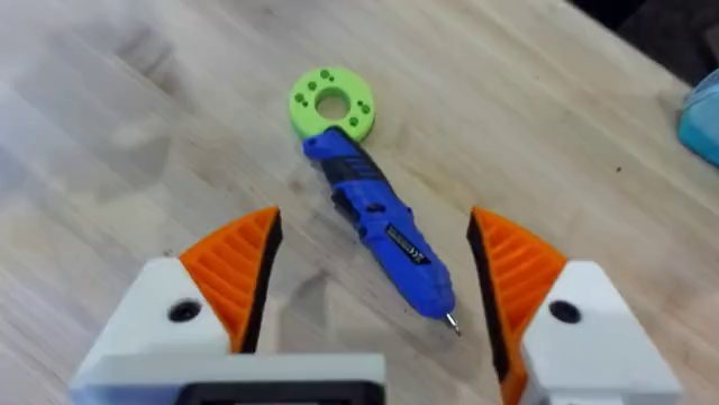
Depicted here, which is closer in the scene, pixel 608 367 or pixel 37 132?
pixel 608 367

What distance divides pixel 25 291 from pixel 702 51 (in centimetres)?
207.8

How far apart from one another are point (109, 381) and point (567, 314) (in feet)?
0.40

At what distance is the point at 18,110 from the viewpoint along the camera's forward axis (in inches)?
15.51

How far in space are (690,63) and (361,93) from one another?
169.7 centimetres

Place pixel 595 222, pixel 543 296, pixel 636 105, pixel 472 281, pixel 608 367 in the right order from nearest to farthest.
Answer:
pixel 608 367 → pixel 543 296 → pixel 472 281 → pixel 595 222 → pixel 636 105

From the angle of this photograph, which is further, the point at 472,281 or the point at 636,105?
the point at 636,105

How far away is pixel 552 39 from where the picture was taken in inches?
19.18

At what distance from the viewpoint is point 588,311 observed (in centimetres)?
11.7

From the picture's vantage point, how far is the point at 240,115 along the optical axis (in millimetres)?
420

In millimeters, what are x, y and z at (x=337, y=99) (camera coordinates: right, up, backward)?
(-28, 102, -431)

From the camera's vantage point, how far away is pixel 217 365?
0.316 ft

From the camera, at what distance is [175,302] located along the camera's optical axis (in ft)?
0.39

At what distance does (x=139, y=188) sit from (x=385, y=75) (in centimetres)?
27.4

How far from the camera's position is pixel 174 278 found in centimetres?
12.6

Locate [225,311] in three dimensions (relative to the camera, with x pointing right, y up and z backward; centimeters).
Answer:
(-4.1, -3.4, -12.1)

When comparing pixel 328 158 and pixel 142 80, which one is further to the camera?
pixel 142 80

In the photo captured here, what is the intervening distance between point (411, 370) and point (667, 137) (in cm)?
39.3

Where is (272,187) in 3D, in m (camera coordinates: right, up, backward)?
(-0.091, 0.009, -0.405)

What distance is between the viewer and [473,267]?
40.9cm

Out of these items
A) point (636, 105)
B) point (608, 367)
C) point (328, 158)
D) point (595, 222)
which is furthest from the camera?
point (636, 105)

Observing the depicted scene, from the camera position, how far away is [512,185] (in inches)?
17.16

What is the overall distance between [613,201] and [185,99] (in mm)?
464
